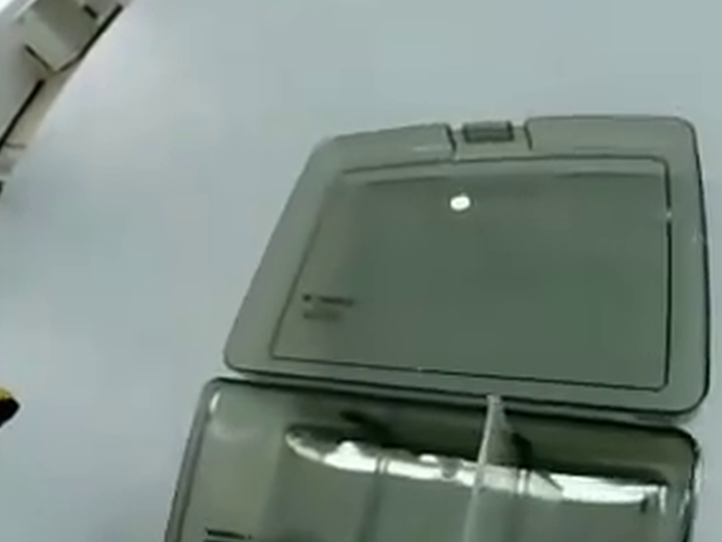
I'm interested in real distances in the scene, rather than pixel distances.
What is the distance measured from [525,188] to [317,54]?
0.23 m

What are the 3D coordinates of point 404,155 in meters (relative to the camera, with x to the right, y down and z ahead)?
(0.017, -0.049, 0.225)

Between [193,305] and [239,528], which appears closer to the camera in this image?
[239,528]

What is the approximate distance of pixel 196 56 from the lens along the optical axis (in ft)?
1.54

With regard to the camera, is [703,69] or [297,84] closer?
[703,69]

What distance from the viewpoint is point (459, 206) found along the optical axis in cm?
20.3

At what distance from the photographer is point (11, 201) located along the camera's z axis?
0.58 metres

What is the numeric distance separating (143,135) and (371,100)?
0.24m

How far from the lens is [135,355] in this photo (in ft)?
0.95

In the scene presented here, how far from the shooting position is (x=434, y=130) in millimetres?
218

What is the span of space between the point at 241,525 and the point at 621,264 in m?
0.17

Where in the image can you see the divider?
(482, 495)

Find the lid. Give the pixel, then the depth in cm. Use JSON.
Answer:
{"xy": [490, 269], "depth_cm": 18.3}

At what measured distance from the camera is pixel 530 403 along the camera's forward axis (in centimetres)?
13.1

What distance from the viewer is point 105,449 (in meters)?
0.27

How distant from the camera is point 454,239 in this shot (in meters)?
0.20

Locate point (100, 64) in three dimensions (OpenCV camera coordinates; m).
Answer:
(-0.376, -0.304, 0.662)

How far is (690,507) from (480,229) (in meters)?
0.12

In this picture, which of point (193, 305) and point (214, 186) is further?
point (214, 186)
